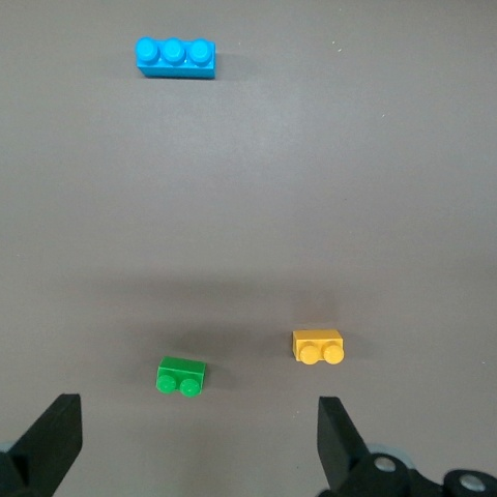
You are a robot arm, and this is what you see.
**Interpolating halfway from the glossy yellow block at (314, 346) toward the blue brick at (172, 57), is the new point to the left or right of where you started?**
left

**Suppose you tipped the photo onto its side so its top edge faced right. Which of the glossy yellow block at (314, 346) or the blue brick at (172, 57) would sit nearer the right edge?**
the blue brick

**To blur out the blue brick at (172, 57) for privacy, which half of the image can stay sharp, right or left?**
right

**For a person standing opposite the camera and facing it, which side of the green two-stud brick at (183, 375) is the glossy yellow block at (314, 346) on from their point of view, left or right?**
left

